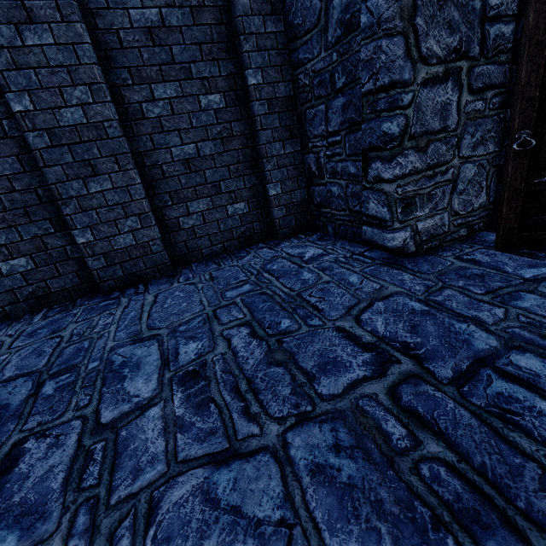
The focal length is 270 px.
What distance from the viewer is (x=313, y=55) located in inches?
133

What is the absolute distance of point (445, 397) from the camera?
4.67ft

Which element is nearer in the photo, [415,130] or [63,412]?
[63,412]

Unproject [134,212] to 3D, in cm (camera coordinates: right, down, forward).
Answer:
(-185, -80, 365)

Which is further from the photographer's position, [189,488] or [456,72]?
[456,72]

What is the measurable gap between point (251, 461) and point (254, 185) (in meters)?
3.84

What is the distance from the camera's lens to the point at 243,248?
4.59 meters

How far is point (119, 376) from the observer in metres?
2.09

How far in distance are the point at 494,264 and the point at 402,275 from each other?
83cm

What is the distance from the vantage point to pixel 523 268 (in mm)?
2416

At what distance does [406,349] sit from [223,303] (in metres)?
1.79

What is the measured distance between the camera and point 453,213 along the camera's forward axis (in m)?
3.03

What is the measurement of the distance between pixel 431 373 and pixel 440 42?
2719mm

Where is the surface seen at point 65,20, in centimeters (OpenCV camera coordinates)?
(-219, -266, 288)

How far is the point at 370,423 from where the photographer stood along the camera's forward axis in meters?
1.37

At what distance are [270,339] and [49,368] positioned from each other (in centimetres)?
196

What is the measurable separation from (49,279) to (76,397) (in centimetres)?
246

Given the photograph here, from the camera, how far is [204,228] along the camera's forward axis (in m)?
4.26

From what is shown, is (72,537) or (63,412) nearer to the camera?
(72,537)

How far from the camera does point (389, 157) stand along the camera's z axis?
2572 millimetres

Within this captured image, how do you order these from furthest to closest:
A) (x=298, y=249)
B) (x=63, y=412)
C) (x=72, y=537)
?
(x=298, y=249) → (x=63, y=412) → (x=72, y=537)

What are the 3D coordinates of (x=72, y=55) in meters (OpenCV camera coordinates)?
(-2.19, -2.37, 2.98)

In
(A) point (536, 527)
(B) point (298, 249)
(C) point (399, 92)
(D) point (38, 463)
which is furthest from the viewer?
(B) point (298, 249)
